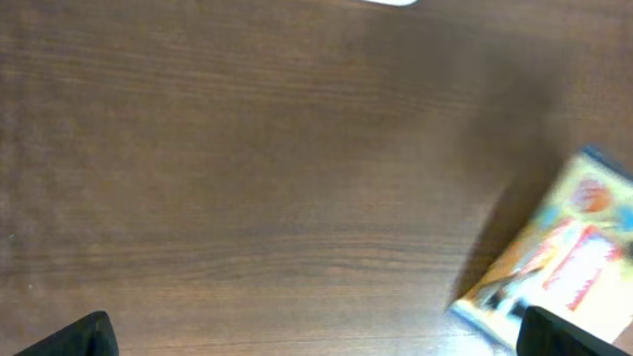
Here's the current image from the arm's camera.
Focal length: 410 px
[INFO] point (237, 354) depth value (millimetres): 386
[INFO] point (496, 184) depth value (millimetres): 460
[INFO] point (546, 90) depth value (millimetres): 482
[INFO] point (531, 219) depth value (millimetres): 464
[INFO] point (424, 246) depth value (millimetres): 436
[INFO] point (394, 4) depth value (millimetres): 437
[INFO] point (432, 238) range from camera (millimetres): 439
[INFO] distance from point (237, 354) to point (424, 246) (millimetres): 218
